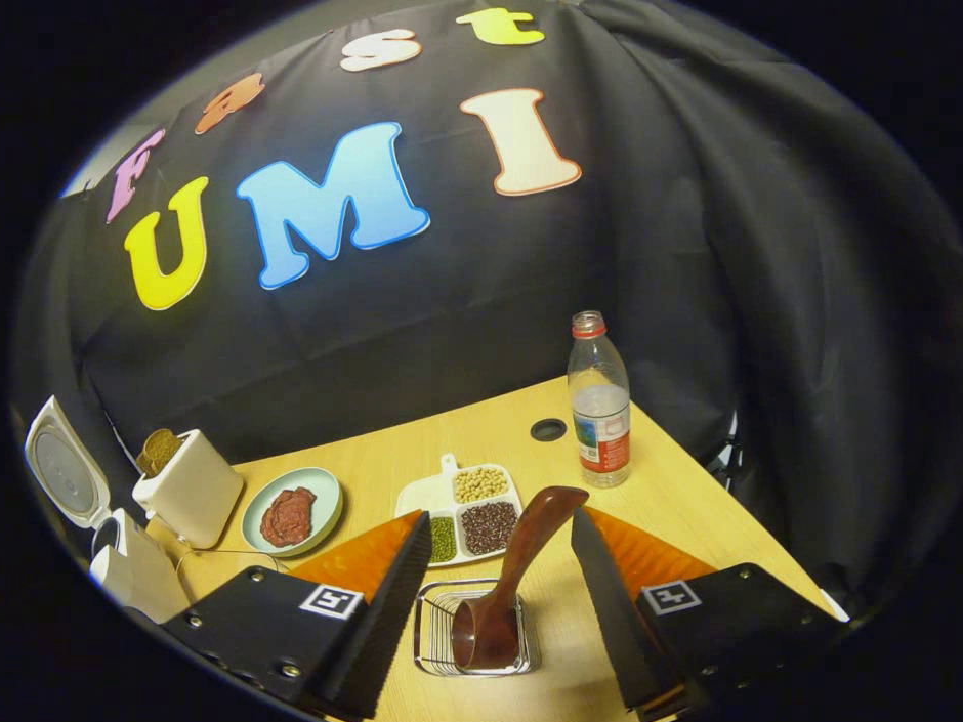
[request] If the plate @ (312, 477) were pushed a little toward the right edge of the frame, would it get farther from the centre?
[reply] no
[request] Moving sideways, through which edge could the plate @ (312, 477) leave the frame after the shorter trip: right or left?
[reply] left
